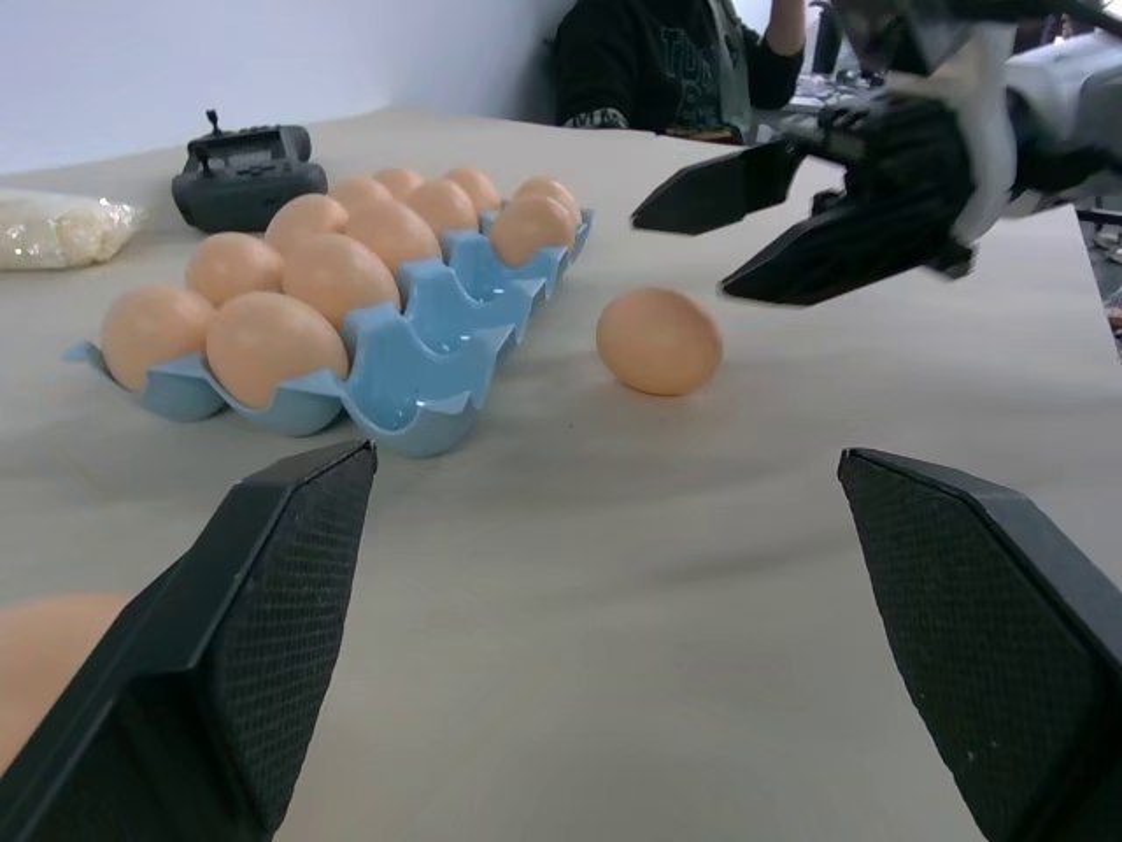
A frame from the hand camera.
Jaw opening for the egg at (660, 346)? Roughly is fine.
approximately 47 mm

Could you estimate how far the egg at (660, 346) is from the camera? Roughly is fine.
approximately 257 mm

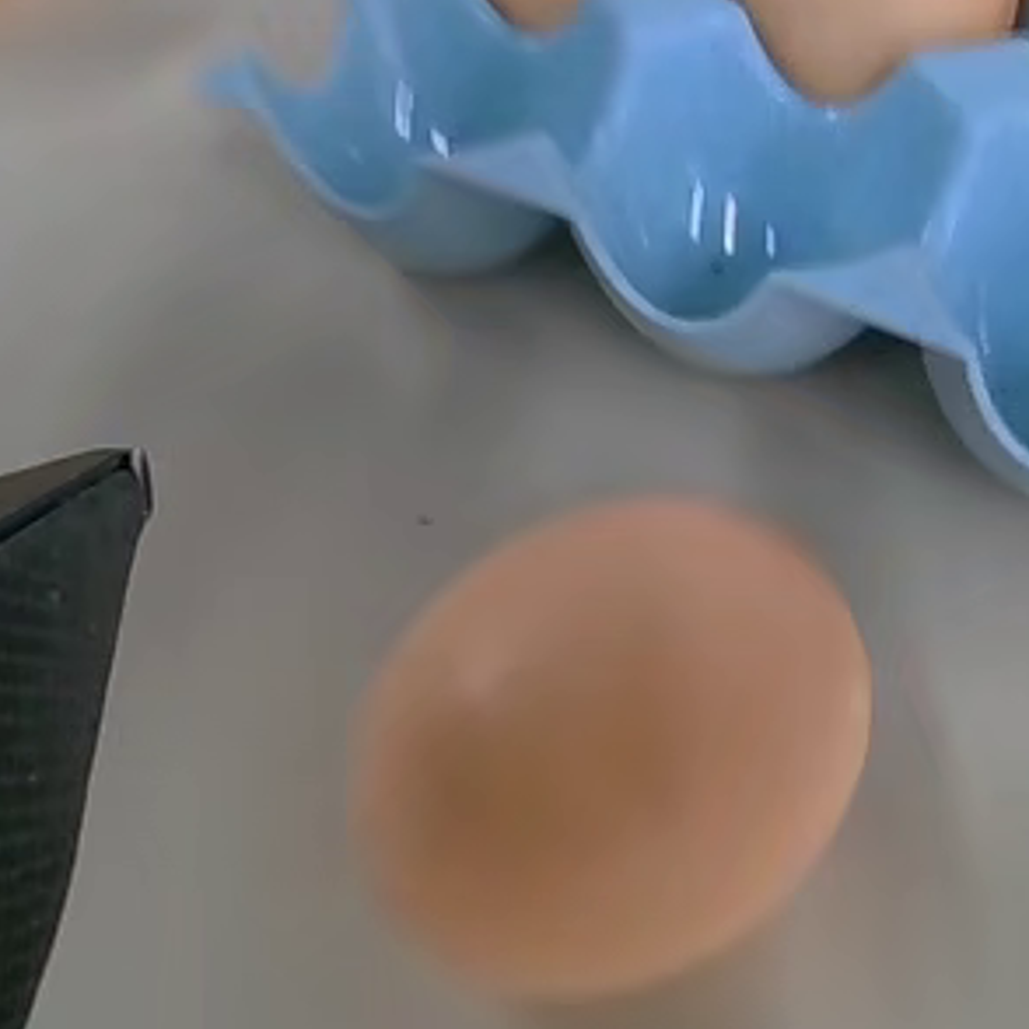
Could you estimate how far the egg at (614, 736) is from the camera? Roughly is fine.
approximately 112 mm

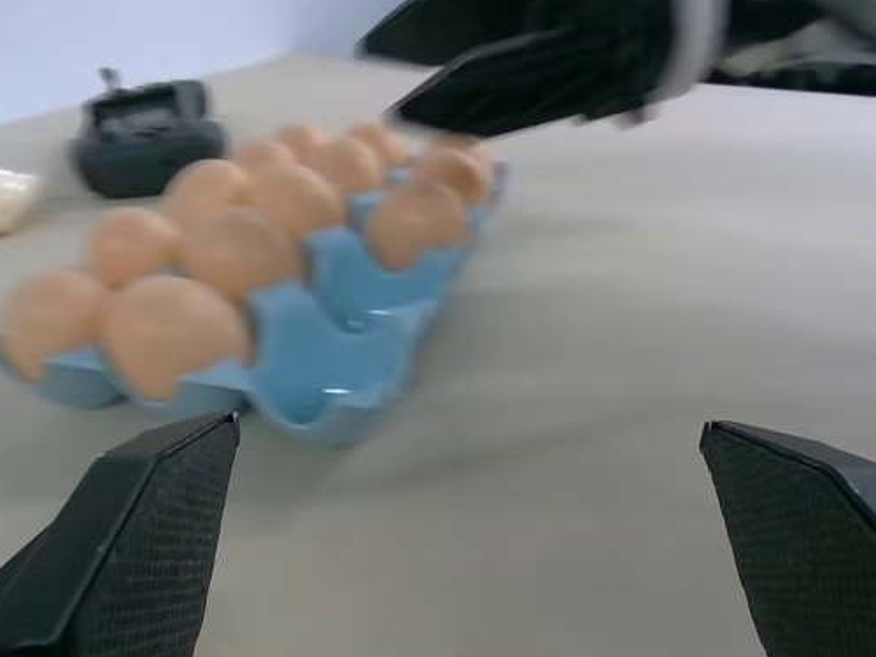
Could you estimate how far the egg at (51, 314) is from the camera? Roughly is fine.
approximately 215 mm

